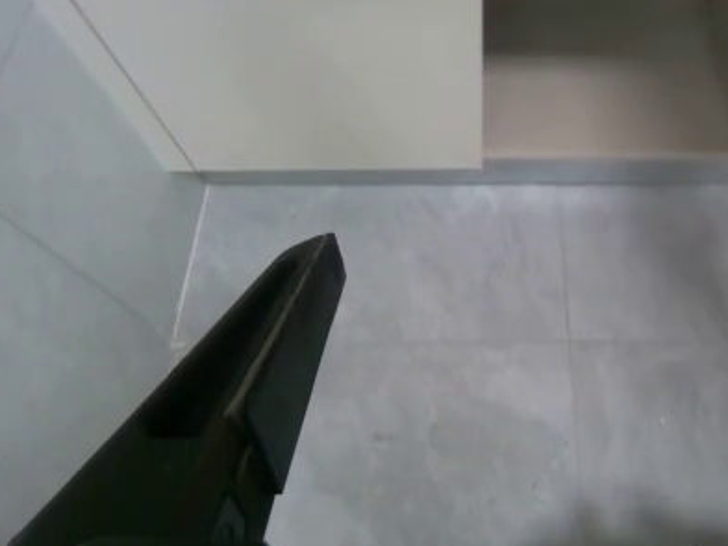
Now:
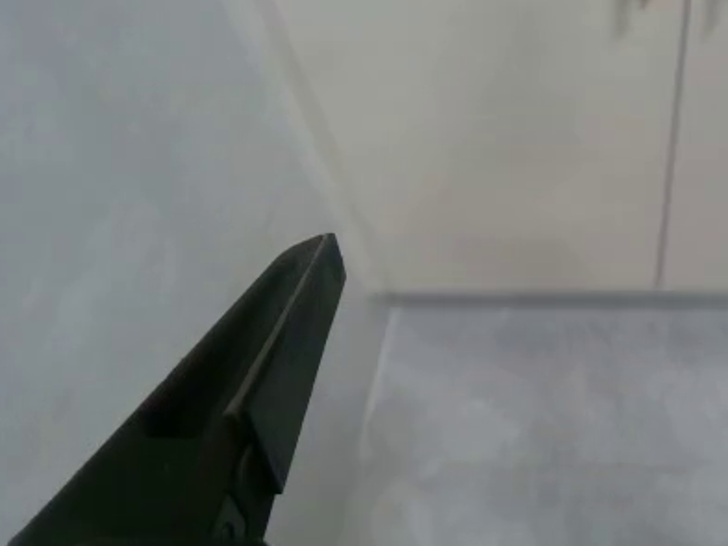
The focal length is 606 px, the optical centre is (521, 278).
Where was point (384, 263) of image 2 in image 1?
[179, 139]
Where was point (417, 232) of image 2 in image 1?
[211, 104]
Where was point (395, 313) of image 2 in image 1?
[208, 191]
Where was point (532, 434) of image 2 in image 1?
[359, 314]
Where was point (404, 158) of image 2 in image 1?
[176, 17]
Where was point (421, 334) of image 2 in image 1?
[238, 214]
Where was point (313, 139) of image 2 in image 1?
out of view
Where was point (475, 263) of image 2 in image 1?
[284, 139]
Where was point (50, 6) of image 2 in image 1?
out of view
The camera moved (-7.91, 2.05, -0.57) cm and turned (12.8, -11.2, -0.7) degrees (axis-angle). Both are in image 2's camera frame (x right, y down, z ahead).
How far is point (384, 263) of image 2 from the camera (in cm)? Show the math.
Same point in image 1: (179, 139)
Lens distortion: small
With the camera's turn undone = (179, 139) rotated by (-12.8, 11.2, 0.7) degrees = (328, 280)
Parallax in x = 328 - 384 = -56 px
Pixels from centre = 328 - 521 = -193 px
Depth = (focal length × move right - pixels from centre × move ahead) / parallax = (606 × (-7.91) - (-193) × (-0.57)) / (-56) = (-4793.46 - 110.01) / (-56) = -4903.47 / (-56) = 87.6 cm
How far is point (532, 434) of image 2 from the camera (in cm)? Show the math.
Same point in image 1: (359, 314)
Lens distortion: small
With the camera's turn undone = (359, 314) rotated by (-12.8, 11.2, 0.7) degrees = (477, 450)
Parallax in x = 477 - 532 = -55 px
Pixels from centre = 477 - 521 = -44 px
Depth = (focal length × move right - pixels from centre × move ahead) / parallax = (606 × (-7.91) - (-44) × (-0.57)) / (-55) = (-4793.46 - 25.08) / (-55) = -4818.54 / (-55) = 87.6 cm
